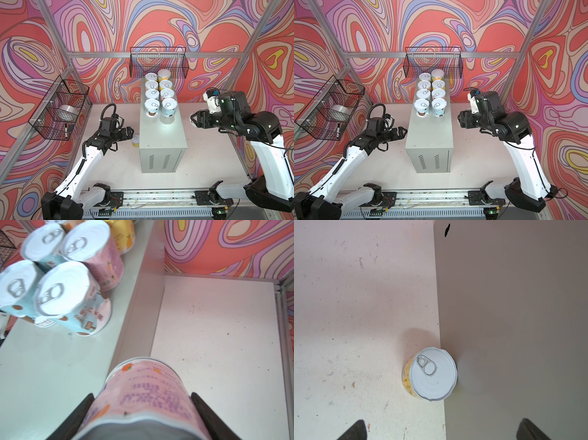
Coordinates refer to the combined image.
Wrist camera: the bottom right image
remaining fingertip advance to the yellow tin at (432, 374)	132mm
